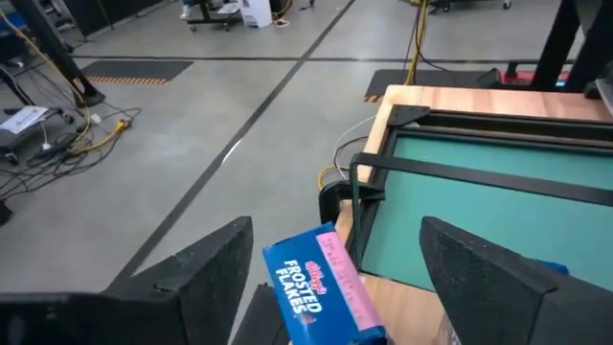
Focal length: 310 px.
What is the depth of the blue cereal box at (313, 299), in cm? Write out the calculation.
Real size ≈ 3.8 cm
Edges: (282, 312), (360, 282)
Size in the image = √((360 − 282)² + (312 − 282)²) = 84 px
Depth = focal length × real size / size in the image = 310 × 3.8 / 84 = 14.0 cm
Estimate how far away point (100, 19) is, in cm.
430.3
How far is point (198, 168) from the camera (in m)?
1.90
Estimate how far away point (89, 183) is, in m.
1.94
